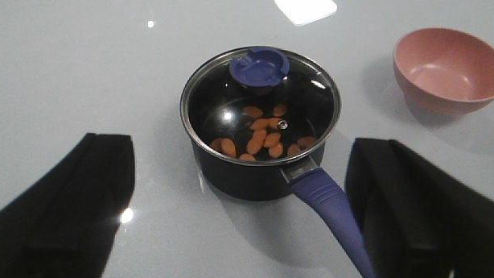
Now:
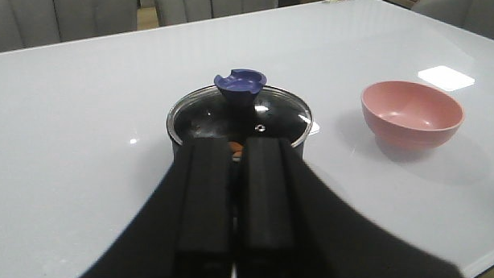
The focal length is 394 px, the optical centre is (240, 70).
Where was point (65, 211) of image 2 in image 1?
hidden
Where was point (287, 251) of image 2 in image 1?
on the gripper
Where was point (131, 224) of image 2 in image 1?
on the gripper
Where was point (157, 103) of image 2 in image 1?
[168, 52]
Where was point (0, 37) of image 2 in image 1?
out of view
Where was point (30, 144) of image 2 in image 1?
[42, 109]
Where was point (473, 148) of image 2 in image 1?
out of view
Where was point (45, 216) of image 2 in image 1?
hidden
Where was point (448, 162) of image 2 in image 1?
[483, 125]
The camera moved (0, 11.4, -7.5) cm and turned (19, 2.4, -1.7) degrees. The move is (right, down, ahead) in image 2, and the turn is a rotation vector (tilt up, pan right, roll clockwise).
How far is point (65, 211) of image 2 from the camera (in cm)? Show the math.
Match in image 1: hidden, so can't triangulate
Estimated depth ≈ 45.5 cm
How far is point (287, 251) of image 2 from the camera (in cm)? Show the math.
Match in image 1: it moves with the camera, so can't triangulate
Estimated depth ≈ 7.8 cm
